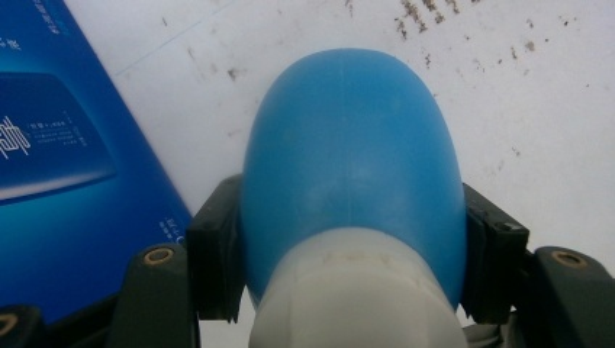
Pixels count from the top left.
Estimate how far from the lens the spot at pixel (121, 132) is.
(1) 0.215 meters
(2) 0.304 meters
1
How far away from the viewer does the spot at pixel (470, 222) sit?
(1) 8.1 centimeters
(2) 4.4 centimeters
1
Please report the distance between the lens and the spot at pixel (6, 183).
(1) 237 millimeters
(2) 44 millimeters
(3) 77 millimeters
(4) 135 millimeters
4
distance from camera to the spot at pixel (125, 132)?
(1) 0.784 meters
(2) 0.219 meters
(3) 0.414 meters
2
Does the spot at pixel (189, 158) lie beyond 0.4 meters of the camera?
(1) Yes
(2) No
2
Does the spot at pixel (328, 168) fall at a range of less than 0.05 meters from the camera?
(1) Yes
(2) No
2
